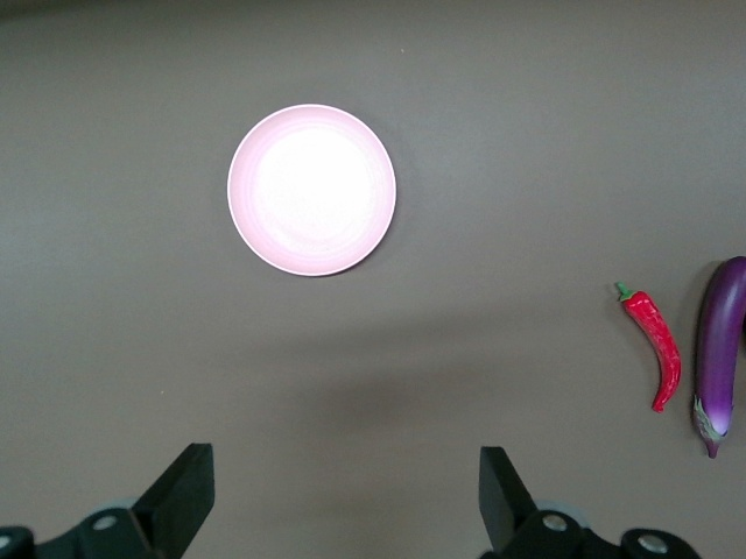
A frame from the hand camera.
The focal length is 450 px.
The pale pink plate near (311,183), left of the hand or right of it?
left
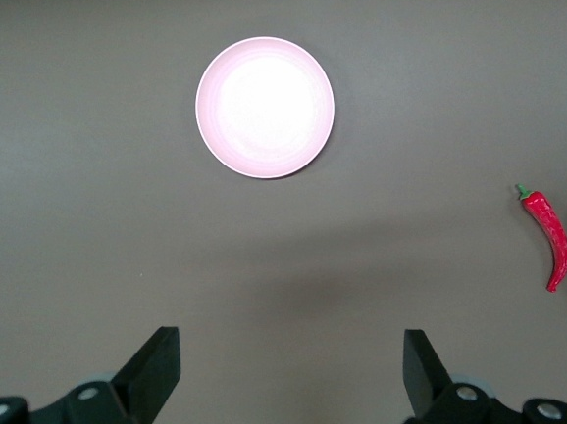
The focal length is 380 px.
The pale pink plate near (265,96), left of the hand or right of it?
left
